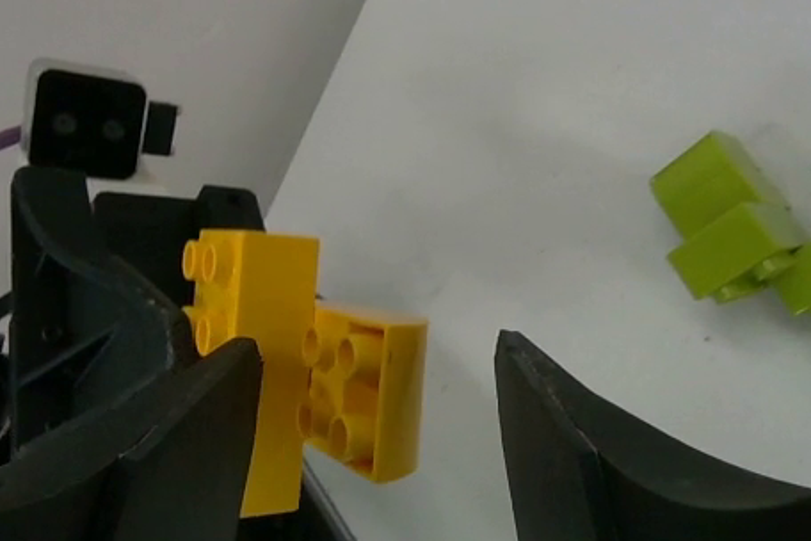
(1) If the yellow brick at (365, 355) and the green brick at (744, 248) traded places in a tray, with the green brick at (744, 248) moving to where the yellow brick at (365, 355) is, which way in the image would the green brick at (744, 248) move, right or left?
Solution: left
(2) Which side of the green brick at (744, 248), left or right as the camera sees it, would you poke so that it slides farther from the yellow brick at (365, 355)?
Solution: left
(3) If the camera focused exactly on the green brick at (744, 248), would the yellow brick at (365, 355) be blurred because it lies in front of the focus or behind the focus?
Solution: in front of the focus
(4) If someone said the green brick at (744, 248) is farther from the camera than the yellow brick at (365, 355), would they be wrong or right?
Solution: right
